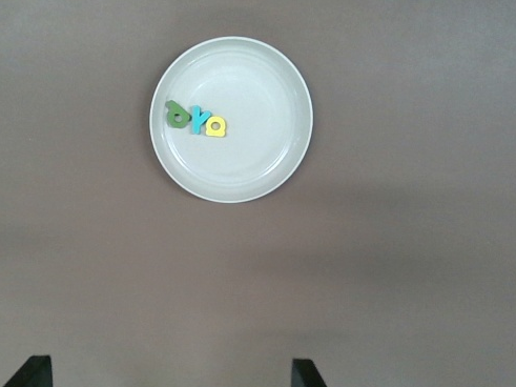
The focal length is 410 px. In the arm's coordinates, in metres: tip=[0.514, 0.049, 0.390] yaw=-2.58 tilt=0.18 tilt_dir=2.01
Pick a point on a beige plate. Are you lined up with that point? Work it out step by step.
Beige plate: at (232, 118)
Where the gripper would land: (197, 178)
Gap right in the image ≈ 0.044 m
Gap up in the image ≈ 0.076 m
Image right, in the arm's axes = (cos(yaw), sin(yaw)) = (cos(-2.58), sin(-2.58)) = (-0.846, -0.533)
Image up, in the arm's axes = (-sin(yaw), cos(yaw)) = (0.533, -0.846)
Move = gap right × image right + gap up × image up = 0.044 × (-0.846, -0.533) + 0.076 × (0.533, -0.846) = (0.003, -0.088) m
Target = tip + move = (0.514, 0.049) + (0.003, -0.088) = (0.517, -0.039) m
Distance to move = √(0.003² + (-0.088)²) = 0.088 m
Lined up (within 0.02 m)? 0.088 ≥ 0.02, so no
